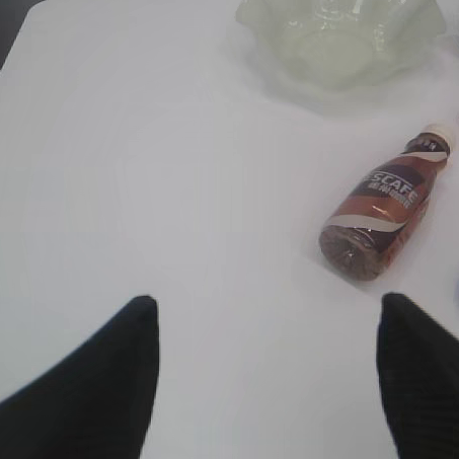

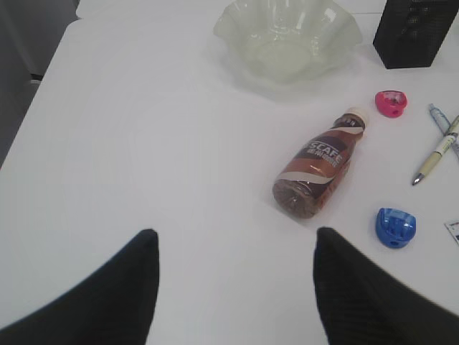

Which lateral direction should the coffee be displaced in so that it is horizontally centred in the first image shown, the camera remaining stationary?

Left

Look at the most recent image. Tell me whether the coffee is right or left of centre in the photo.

Right

